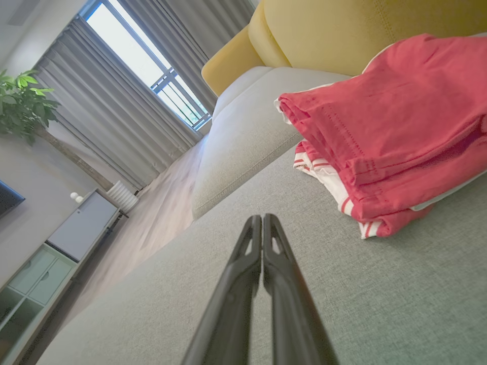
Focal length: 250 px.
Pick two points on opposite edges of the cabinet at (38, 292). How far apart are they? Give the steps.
Physical span: about 36.2 cm
Opposite edges: (16, 272), (53, 306)
Apparent span = sqrt((53 - 16)^2 + (306 - 272)^2) = 50 px
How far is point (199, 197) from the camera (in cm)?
66.3
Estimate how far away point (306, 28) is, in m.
0.786
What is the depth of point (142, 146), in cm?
369.2
